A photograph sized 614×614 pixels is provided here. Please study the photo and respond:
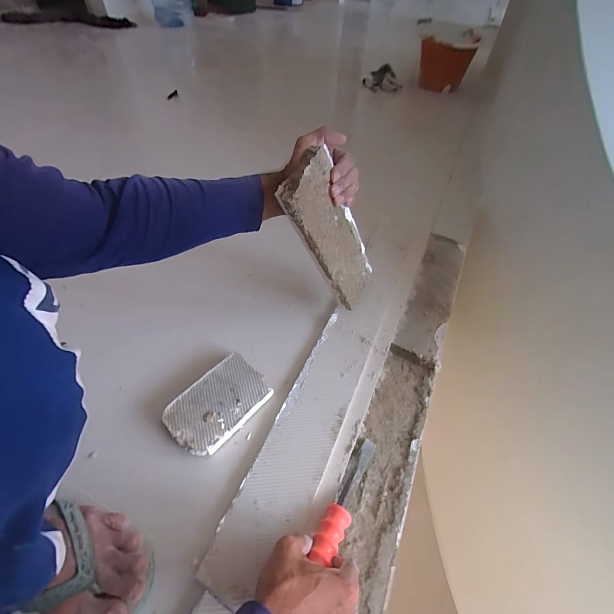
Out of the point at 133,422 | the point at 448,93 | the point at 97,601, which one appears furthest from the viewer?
the point at 448,93

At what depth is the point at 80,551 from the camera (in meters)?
0.371

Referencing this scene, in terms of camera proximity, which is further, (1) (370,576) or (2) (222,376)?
(2) (222,376)

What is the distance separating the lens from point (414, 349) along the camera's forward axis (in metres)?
0.618

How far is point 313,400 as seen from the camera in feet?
1.725

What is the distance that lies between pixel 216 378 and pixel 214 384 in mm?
10

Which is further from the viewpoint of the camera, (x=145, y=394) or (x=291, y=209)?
(x=145, y=394)

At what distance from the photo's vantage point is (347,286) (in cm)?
58.0

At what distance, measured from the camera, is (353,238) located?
0.554 m

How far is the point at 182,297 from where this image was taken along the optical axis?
0.686 m

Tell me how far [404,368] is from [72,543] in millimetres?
541

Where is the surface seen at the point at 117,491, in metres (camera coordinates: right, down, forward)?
(-0.258, 0.251, 0.445)

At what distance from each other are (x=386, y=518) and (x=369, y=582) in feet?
0.251

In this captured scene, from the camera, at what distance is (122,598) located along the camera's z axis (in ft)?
1.187

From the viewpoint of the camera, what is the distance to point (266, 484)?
446mm

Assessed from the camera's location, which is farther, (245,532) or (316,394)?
(316,394)

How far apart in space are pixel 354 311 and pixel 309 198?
26.7 cm

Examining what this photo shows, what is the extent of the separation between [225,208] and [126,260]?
0.141 metres

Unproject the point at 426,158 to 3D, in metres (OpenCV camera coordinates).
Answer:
(0.548, -0.685, 1.502)

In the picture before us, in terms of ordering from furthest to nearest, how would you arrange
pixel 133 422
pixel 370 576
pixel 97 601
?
pixel 133 422 → pixel 370 576 → pixel 97 601

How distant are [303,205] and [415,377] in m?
0.377

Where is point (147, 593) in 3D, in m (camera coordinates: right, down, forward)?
(-0.182, 0.326, 0.371)

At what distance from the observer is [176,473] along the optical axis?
0.466 m
